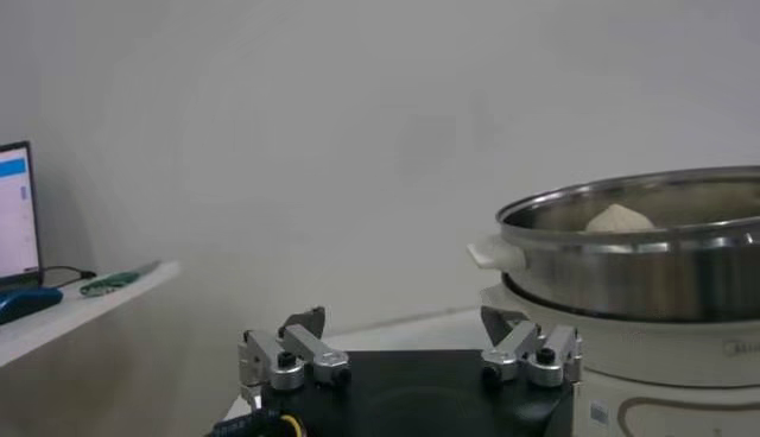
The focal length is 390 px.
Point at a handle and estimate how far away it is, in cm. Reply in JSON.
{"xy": [494, 254], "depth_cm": 39.0}
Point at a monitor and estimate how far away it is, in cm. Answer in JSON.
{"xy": [19, 245], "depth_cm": 65.1}
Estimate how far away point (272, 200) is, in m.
0.72
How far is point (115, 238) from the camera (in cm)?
73.3
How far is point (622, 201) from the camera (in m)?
0.51
